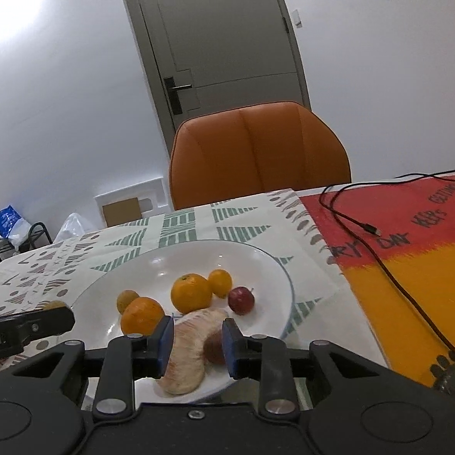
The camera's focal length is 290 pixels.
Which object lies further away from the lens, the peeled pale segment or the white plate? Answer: It would be the white plate.
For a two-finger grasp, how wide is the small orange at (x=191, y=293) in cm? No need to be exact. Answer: That'd be about 4 cm.
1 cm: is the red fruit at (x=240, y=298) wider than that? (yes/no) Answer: yes
